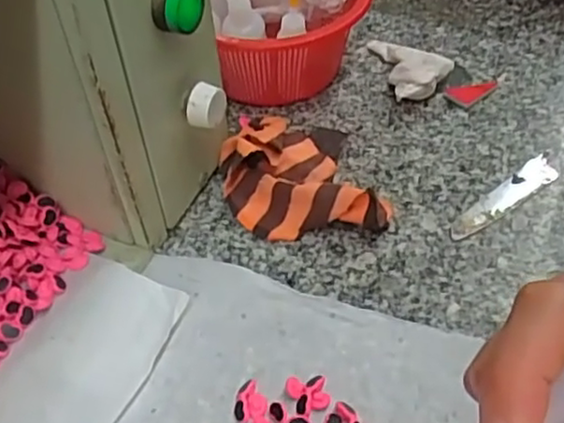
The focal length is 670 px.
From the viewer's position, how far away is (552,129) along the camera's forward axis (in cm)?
47.9

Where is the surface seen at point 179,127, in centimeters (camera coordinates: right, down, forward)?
(-6.2, -5.0, 40.1)

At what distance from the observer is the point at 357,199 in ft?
1.320

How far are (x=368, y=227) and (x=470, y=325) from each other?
0.086m

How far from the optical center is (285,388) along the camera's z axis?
1.133 ft

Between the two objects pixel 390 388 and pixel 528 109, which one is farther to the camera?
pixel 528 109

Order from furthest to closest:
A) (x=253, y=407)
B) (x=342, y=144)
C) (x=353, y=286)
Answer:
1. (x=342, y=144)
2. (x=353, y=286)
3. (x=253, y=407)

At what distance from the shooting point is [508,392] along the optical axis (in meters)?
0.157

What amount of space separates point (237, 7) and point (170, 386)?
261 millimetres

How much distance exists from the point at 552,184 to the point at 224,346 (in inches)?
9.50

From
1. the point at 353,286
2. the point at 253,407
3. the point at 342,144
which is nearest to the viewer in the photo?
the point at 253,407

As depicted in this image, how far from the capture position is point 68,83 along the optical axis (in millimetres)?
321

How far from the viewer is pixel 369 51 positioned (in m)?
0.550

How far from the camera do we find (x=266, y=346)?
1.203 feet

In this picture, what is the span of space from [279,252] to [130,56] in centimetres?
15.0

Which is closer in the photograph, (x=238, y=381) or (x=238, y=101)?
(x=238, y=381)

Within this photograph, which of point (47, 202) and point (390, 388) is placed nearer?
point (390, 388)

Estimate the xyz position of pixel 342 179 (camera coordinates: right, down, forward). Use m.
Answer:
(0.042, -0.022, 0.455)

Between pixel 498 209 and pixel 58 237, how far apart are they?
275 mm

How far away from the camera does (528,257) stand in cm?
40.3

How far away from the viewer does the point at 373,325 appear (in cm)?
37.3

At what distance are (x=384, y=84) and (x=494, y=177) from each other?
0.121 metres

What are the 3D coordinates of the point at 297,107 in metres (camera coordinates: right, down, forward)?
(0.012, -0.079, 0.505)
